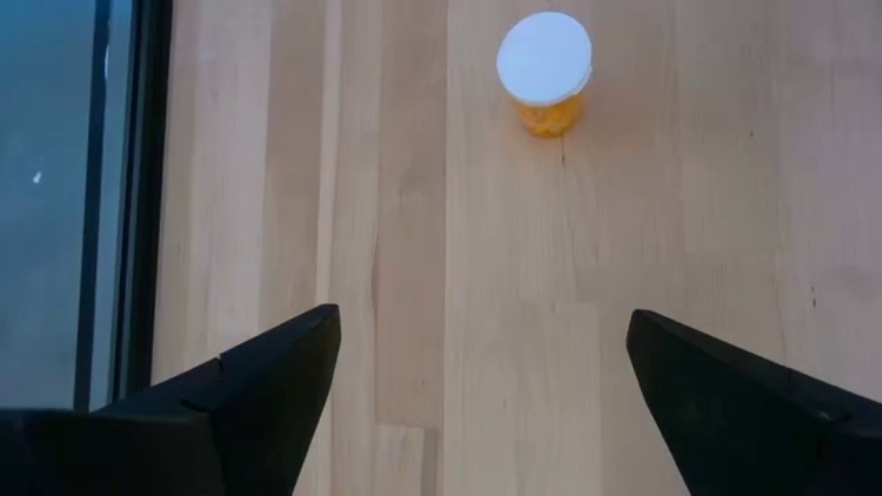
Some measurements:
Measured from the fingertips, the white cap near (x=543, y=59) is 0.159 metres away.
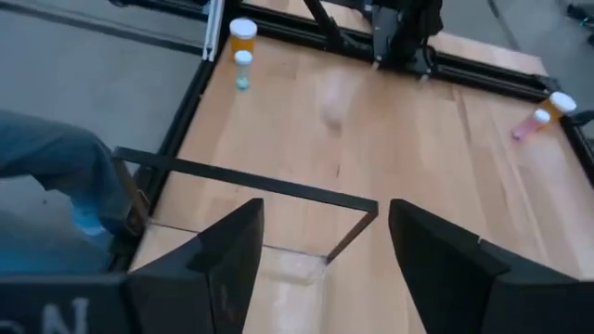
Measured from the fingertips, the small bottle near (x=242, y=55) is 0.426 metres away.
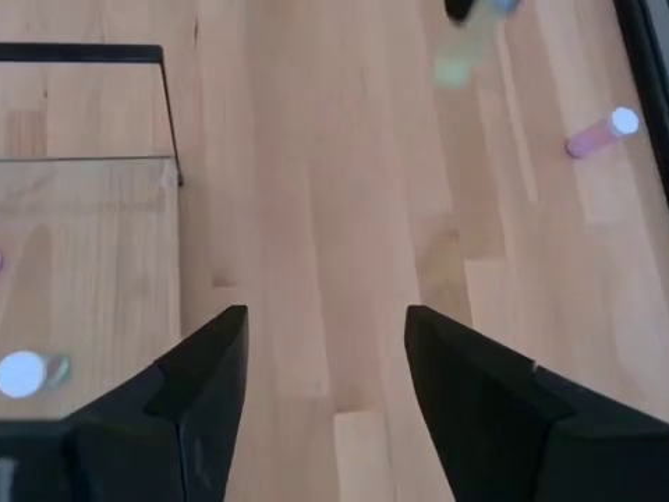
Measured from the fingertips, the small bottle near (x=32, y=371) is 0.229 metres away.
